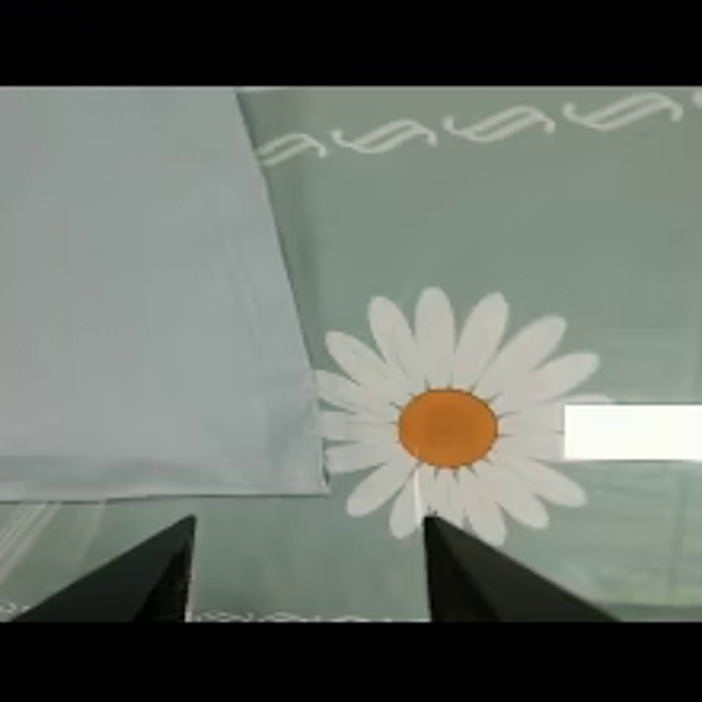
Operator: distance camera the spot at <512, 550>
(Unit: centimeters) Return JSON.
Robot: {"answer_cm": 31.7}
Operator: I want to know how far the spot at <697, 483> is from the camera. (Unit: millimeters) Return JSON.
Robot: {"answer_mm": 288}
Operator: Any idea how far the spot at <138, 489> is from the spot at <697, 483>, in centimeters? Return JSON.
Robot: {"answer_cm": 23.6}
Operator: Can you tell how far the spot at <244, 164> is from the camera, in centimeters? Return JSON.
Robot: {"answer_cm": 25.4}
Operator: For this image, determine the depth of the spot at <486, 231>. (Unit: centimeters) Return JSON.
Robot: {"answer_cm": 25.3}
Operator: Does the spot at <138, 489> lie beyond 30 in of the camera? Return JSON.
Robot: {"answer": false}
